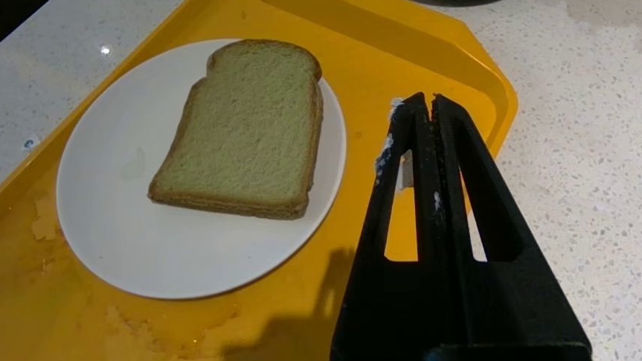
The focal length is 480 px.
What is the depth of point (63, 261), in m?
0.33
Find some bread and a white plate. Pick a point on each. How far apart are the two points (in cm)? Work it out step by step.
Bread: at (236, 170), depth ≈ 33.4 cm
White plate: at (167, 251), depth ≈ 31.9 cm
Gap across the image ≈ 6.8 cm
Depth gap = 33.4 - 31.9 = 1.5 cm
Total distance = √(gap across the image² + depth gap²) = √(6.8² + 1.5²) = 7.0 cm
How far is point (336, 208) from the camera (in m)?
0.34
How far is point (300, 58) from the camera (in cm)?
36.5
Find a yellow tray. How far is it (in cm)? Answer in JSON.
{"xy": [21, 326], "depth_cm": 30.7}
